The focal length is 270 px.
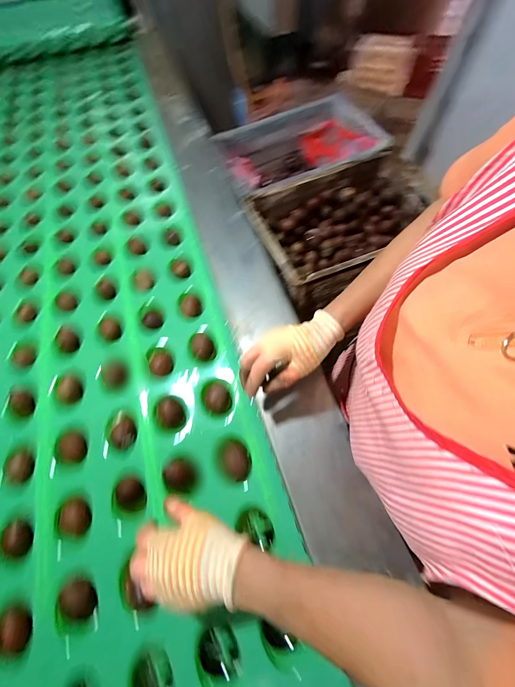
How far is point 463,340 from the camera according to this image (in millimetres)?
184

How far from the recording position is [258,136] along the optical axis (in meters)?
0.872

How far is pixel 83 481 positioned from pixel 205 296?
365 mm

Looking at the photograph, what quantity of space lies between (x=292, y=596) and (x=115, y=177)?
93.0 centimetres

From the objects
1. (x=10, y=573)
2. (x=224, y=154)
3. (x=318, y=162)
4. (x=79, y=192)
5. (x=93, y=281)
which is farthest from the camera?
(x=318, y=162)

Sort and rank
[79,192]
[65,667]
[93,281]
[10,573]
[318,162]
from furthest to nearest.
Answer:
[318,162] > [79,192] > [93,281] > [10,573] > [65,667]

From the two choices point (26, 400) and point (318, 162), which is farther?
point (318, 162)

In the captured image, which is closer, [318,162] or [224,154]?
[224,154]

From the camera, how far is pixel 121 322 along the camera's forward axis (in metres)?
0.537

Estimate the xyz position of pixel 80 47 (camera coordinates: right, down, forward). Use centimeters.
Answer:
(-67.4, -112.9, 103.5)

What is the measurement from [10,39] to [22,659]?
1718 mm

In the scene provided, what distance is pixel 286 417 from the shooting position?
0.409m

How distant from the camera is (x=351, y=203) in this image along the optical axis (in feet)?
2.446

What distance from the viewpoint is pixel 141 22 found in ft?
3.437

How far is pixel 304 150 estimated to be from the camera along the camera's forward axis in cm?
94.1

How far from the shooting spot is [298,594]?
249 mm

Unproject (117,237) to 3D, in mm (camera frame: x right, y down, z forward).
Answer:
(-323, -244, 624)

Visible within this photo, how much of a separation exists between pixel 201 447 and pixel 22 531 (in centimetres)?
26.4

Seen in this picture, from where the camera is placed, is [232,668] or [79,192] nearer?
[232,668]

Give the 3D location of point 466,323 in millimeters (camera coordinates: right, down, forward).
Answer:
(143, -14, 185)

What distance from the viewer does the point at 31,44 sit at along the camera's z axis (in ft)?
3.269

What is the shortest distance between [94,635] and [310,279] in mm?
623

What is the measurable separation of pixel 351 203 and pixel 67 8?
1.269 metres
